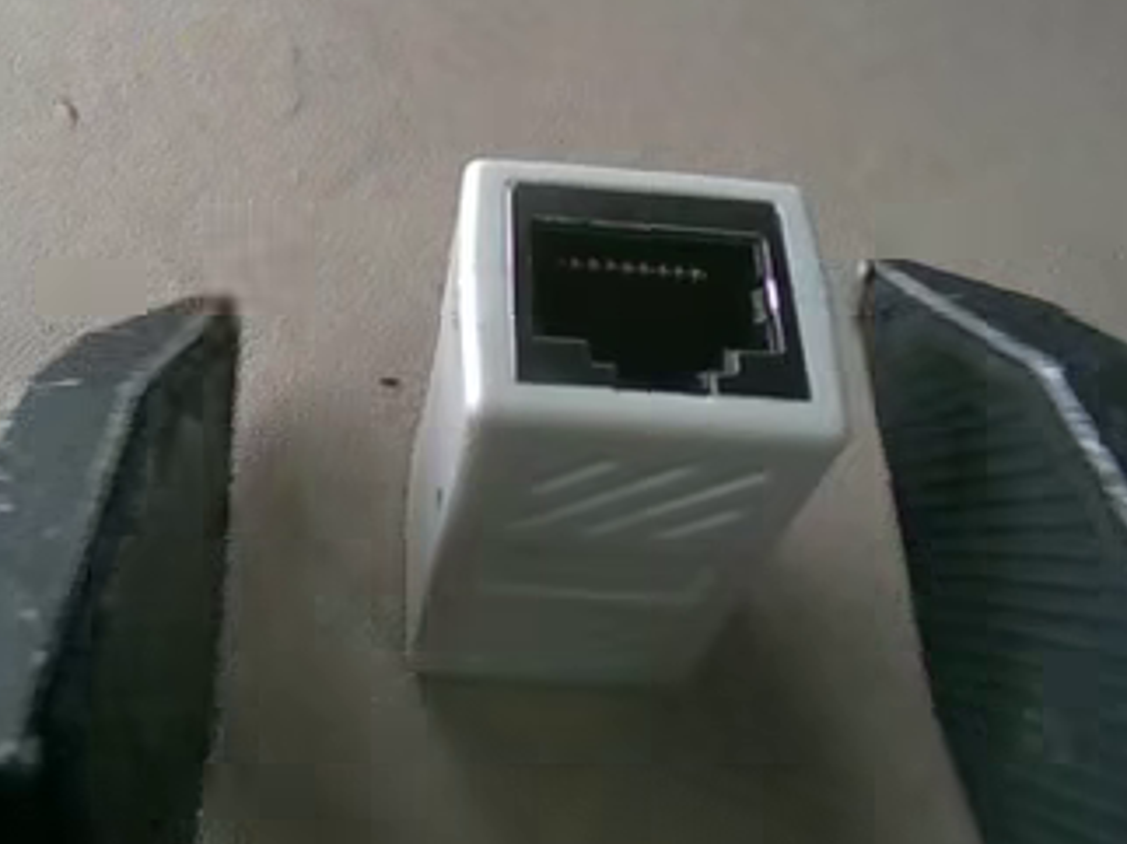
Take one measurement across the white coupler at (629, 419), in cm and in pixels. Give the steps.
True size ≈ 3.3 cm
Opposite edges: (610, 681), (648, 175)
Size in pixels = √((648 − 610)² + (681 − 175)²) = 507 px
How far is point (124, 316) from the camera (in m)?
0.104
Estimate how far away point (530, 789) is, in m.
0.085
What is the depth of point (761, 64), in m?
0.126
